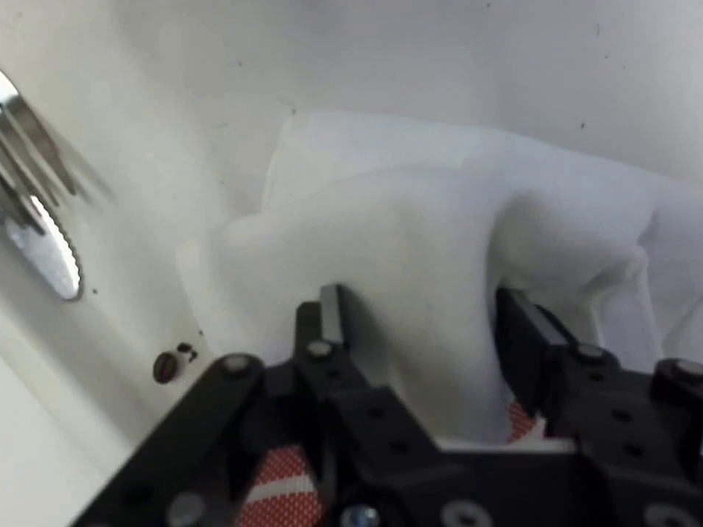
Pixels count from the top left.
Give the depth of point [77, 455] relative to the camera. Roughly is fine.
0.19 meters, roughly.
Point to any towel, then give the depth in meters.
[435, 271], 0.14 meters
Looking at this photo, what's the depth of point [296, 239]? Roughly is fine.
Roughly 0.15 meters.
